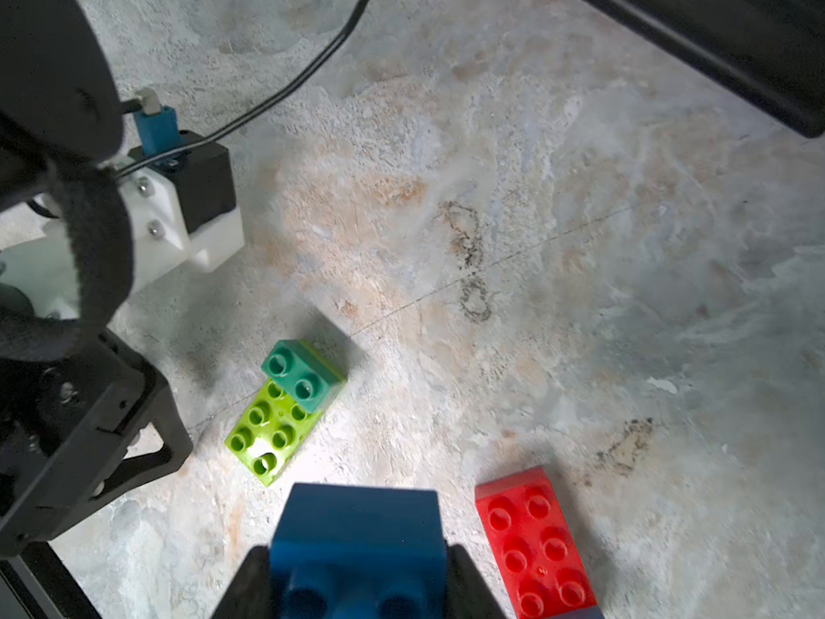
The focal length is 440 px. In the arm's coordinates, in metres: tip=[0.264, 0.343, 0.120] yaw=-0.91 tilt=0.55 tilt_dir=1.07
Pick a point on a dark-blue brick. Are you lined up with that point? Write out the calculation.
Dark-blue brick: at (358, 536)
Going straight down, the gripper lands at: (349, 570)
Error right in the image ≈ 0.004 m
Error up in the image ≈ 0.011 m
Image right, in the arm's axes = (cos(yaw), sin(yaw)) = (cos(-0.91), sin(-0.91)) = (0.614, -0.790)
Image up, in the arm's axes = (-sin(yaw), cos(yaw)) = (0.790, 0.614)
Move = error right · image right + error up · image up = 0.004 · (0.614, -0.790) + 0.011 · (0.790, 0.614) = (0.011, 0.004) m
Target = tip + move = (0.264, 0.343) + (0.011, 0.004) = (0.275, 0.347) m
Length of the move = √(0.011² + 0.004²) = 0.012 m
Lined up (within 0.02 m)? 0.012 < 0.02, so yes
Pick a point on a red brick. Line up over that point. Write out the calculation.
Red brick: at (536, 552)
Going straight down, the gripper lands at: (349, 570)
Error right in the image ≈ 0.054 m
Error up in the image ≈ -0.035 m, ignoring height (the point only appears above the landing spot because of the viewpoint)
Image right, in the arm's axes = (cos(yaw), sin(yaw)) = (cos(-0.91), sin(-0.91)) = (0.614, -0.790)
Image up, in the arm's axes = (-sin(yaw), cos(yaw)) = (0.790, 0.614)
Move = error right · image right + error up · image up = 0.054 · (0.614, -0.790) + (-0.035) · (0.790, 0.614) = (0.006, -0.064) m
Target = tip + move = (0.264, 0.343) + (0.006, -0.064) = (0.270, 0.279) m
Length of the move = √(0.006² + (-0.064)²) = 0.064 m
Lined up to begin with (within 0.02 m)? 0.064 ≥ 0.02, so no
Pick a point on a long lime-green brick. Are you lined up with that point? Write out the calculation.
Long lime-green brick: at (269, 428)
Going straight down, the gripper lands at: (349, 570)
Error right in the image ≈ -0.067 m
Error up in the image ≈ 0.004 m
Image right, in the arm's axes = (cos(yaw), sin(yaw)) = (cos(-0.91), sin(-0.91)) = (0.614, -0.790)
Image up, in the arm's axes = (-sin(yaw), cos(yaw)) = (0.790, 0.614)
Move = error right · image right + error up · image up = -0.067 · (0.614, -0.790) + 0.004 · (0.790, 0.614) = (-0.038, 0.055) m
Target = tip + move = (0.264, 0.343) + (-0.038, 0.055) = (0.226, 0.398) m
Length of the move = √((-0.038)² + 0.055²) = 0.067 m
Lined up (within 0.02 m)? 0.067 ≥ 0.02, so no
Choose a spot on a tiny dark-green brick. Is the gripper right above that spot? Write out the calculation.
Tiny dark-green brick: at (304, 374)
Going straight down, the gripper lands at: (349, 570)
Error right in the image ≈ -0.044 m
Error up in the image ≈ 0.030 m
Image right, in the arm's axes = (cos(yaw), sin(yaw)) = (cos(-0.91), sin(-0.91)) = (0.614, -0.790)
Image up, in the arm's axes = (-sin(yaw), cos(yaw)) = (0.790, 0.614)
Move = error right · image right + error up · image up = -0.044 · (0.614, -0.790) + 0.030 · (0.790, 0.614) = (-0.003, 0.053) m
Target = tip + move = (0.264, 0.343) + (-0.003, 0.053) = (0.261, 0.396) m
Length of the move = √((-0.003)² + 0.053²) = 0.053 m
Lined up (within 0.02 m)? 0.053 ≥ 0.02, so no
